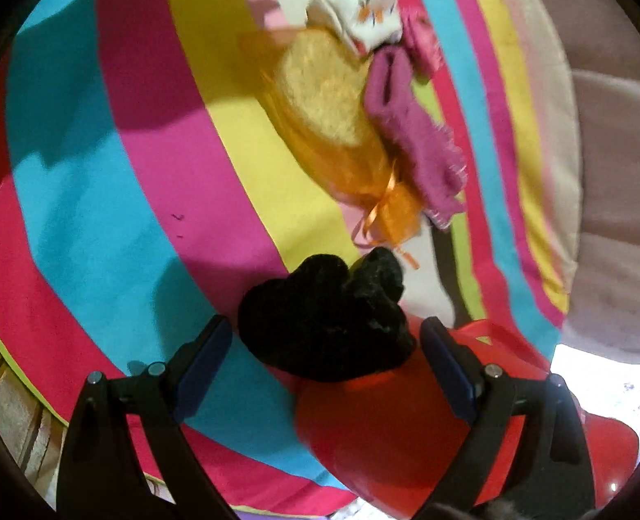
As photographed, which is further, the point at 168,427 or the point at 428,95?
the point at 428,95

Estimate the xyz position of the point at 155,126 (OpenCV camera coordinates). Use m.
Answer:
(-0.073, -0.057, 0.082)

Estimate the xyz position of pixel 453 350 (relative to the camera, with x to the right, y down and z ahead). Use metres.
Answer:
(0.050, 0.035, 0.083)

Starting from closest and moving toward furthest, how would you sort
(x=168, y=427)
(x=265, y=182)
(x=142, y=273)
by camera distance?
(x=168, y=427) < (x=142, y=273) < (x=265, y=182)

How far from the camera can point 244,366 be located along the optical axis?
5.03 inches

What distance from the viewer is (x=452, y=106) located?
215 mm

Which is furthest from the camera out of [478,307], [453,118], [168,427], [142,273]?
[478,307]

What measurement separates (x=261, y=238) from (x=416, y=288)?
0.483 feet

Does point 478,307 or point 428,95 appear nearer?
point 428,95

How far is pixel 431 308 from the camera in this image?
22.9cm

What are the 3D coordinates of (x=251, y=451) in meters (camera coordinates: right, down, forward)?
(-0.050, 0.139, 0.140)

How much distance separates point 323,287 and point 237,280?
0.138 feet

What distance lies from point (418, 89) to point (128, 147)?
0.23 m

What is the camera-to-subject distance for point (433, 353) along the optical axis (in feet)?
0.31

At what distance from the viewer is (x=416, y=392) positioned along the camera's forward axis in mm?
100

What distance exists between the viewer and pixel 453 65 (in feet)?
0.68

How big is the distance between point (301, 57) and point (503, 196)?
0.36 metres

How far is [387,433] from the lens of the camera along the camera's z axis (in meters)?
0.09

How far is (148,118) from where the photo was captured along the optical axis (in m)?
0.08

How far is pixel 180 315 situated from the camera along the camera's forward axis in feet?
0.34

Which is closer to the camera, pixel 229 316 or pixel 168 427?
pixel 168 427

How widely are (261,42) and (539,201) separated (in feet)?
1.47

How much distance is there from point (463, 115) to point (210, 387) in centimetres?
35.5
